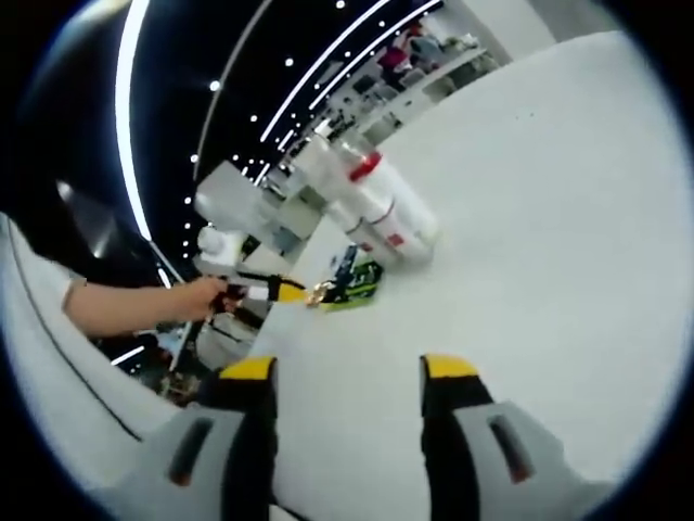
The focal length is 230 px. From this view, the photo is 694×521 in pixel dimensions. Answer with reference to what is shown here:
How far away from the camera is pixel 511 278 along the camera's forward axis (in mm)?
153

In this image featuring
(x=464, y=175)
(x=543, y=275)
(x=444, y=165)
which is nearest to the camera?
(x=543, y=275)

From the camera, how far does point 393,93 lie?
3234 millimetres

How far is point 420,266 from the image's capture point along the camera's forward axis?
0.841 feet

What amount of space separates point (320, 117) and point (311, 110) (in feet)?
0.98

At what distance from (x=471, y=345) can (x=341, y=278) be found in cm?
25.9

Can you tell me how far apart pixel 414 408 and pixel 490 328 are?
87 mm

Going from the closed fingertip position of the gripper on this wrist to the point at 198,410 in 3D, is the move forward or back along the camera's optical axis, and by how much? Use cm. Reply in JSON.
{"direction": "back", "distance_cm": 7.6}

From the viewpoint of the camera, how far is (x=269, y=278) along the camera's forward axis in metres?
0.37

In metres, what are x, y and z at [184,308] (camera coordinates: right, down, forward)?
(-0.268, 0.083, 0.294)

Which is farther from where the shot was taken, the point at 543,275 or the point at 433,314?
the point at 433,314

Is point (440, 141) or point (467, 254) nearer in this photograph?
point (467, 254)

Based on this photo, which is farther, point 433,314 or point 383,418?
point 433,314

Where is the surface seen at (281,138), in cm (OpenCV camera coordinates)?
(-159.8, -283.8, 469.2)

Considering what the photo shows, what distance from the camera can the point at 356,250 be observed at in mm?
406

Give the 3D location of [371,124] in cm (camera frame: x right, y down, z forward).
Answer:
(26.0, -153.0, 227.1)

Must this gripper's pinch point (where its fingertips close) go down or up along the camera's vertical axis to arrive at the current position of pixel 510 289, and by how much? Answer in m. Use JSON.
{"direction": "up", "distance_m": 0.030}

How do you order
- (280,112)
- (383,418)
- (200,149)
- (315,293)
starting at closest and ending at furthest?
(383,418) → (315,293) → (200,149) → (280,112)

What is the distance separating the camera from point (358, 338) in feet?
0.85

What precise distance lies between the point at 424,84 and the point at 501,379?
2.58 meters

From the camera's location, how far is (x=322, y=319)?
1.152 feet

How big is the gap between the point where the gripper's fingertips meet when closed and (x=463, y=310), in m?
0.10

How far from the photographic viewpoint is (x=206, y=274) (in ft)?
1.03

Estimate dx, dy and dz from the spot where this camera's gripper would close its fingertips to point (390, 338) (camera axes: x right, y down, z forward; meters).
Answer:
(0.032, 0.027, 0.093)

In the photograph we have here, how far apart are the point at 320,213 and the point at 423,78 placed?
9.119ft

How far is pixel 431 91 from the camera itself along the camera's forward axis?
5.863 feet

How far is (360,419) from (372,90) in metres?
5.64
